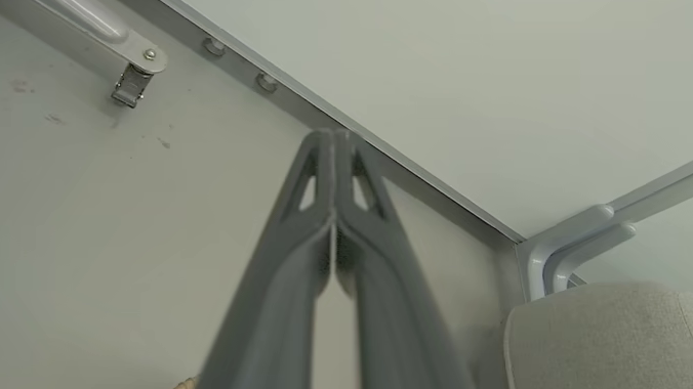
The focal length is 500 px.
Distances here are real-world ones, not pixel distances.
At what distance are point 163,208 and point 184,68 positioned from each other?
0.778 feet

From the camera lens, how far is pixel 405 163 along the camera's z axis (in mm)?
845

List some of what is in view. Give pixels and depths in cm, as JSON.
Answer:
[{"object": "sofa", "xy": [625, 382], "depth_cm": 56.1}]

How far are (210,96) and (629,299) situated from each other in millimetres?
605

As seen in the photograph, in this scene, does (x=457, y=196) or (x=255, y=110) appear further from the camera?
(x=457, y=196)

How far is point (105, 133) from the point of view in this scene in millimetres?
577

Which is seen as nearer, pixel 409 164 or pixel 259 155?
pixel 259 155

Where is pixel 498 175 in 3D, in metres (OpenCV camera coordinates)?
(0.253, -0.034, 0.841)

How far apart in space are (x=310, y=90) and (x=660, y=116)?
0.51 metres

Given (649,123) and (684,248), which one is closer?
(649,123)

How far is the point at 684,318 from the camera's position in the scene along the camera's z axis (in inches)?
22.88

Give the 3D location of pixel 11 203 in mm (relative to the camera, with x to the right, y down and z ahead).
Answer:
(-333, 10, 479)

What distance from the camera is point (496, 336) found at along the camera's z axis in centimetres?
73.0

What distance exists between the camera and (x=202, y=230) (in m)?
0.61

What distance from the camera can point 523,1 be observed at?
60.5cm

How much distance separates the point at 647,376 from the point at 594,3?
1.395ft

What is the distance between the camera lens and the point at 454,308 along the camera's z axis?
0.85 m

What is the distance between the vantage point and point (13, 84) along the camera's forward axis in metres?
0.53
